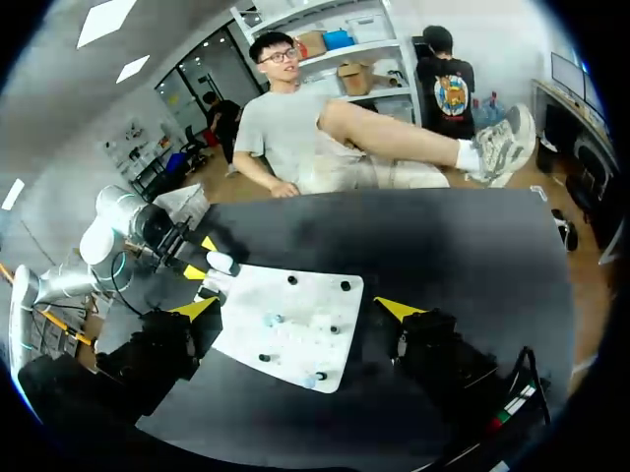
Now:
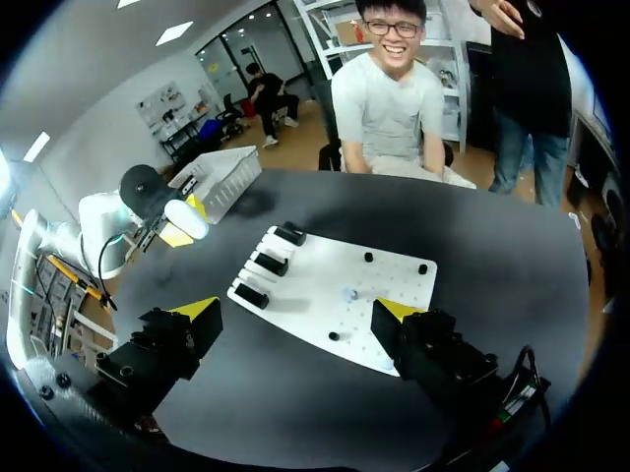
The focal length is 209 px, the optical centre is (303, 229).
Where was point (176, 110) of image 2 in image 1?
[141, 147]
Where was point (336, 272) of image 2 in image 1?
[265, 298]
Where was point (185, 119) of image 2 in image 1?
[150, 156]
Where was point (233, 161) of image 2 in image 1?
[182, 201]
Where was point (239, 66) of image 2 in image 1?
[197, 96]
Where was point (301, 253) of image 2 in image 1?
[237, 283]
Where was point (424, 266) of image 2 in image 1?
[346, 283]
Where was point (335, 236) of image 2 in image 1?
[266, 263]
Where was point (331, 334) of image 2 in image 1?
[261, 356]
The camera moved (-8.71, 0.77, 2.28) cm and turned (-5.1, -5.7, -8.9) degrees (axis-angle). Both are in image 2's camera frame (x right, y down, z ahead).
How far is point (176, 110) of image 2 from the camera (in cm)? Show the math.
Match in image 1: (141, 147)
Lens distortion: too large to triangulate
Depth by eye ~ 306.4 cm
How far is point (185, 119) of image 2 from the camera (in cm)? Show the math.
Match in image 1: (150, 156)
Lens distortion: too large to triangulate
Depth by eye ~ 305.5 cm
